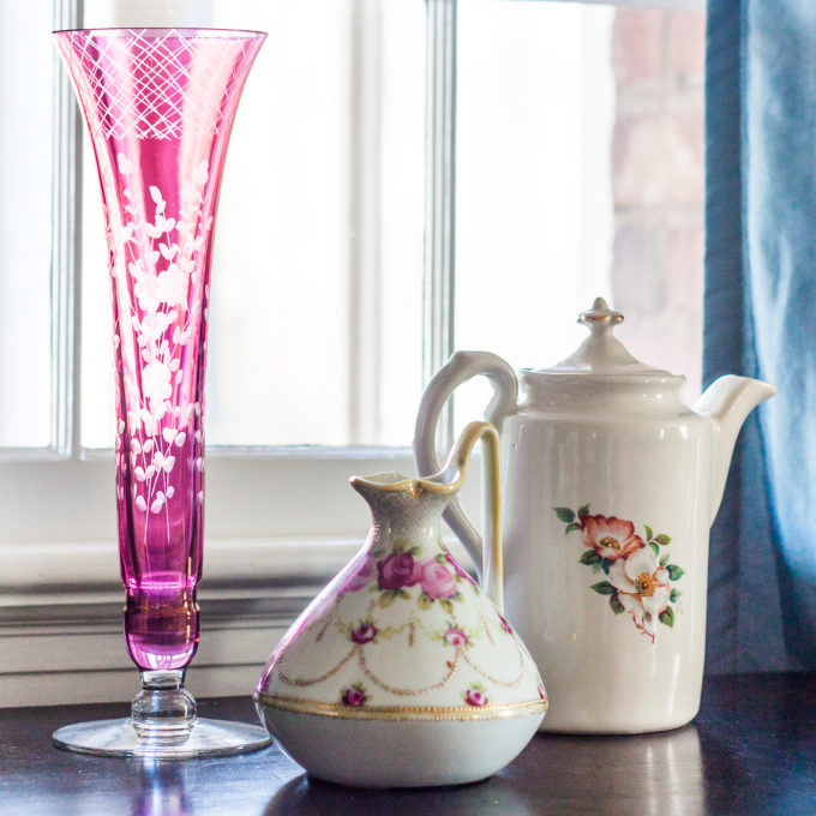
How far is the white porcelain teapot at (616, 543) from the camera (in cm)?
132.9
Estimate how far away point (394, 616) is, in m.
1.23
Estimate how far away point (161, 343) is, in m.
1.30
